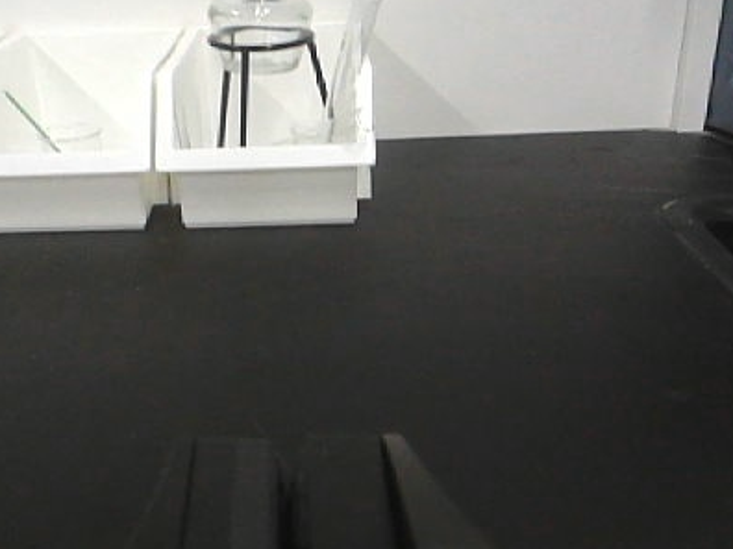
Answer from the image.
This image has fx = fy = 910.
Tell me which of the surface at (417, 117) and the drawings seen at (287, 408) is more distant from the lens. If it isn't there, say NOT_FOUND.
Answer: NOT_FOUND
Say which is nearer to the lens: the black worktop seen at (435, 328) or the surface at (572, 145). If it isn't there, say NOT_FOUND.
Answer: black worktop seen at (435, 328)
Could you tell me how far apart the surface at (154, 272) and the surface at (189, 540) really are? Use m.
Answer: 0.524
